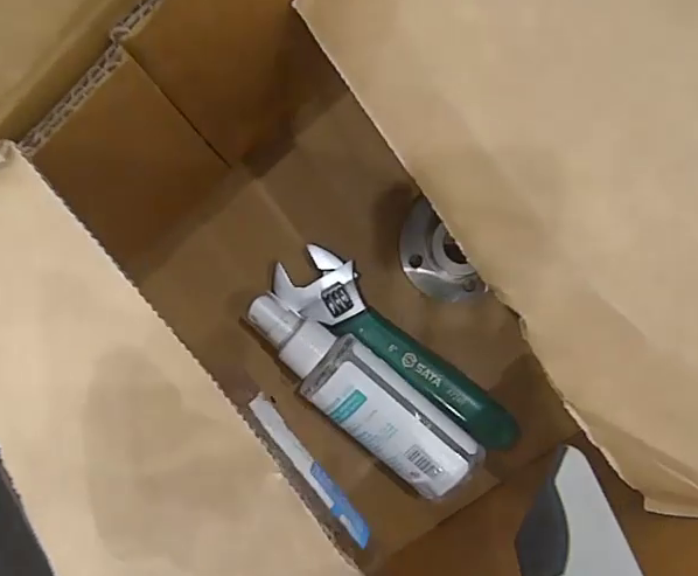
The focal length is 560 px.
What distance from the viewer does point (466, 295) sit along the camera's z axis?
0.935 ft

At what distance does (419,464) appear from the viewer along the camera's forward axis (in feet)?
0.862

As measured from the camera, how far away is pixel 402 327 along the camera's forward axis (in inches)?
11.58

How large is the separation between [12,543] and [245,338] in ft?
0.672

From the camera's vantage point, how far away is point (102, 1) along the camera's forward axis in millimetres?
158

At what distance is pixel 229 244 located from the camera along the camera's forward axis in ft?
0.972

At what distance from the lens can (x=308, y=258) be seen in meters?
0.294

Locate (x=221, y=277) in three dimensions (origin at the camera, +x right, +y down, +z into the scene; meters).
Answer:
(-0.066, -0.006, 0.295)

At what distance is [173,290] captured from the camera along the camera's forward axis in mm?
295

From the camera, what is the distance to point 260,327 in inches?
10.83

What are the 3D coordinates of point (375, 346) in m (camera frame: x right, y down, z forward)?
(0.013, 0.028, 0.273)

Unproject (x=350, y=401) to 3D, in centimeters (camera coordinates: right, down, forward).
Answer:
(0.1, 5.3, 26.3)

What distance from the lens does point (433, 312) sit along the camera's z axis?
29.7cm

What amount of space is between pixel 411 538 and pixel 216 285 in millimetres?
172
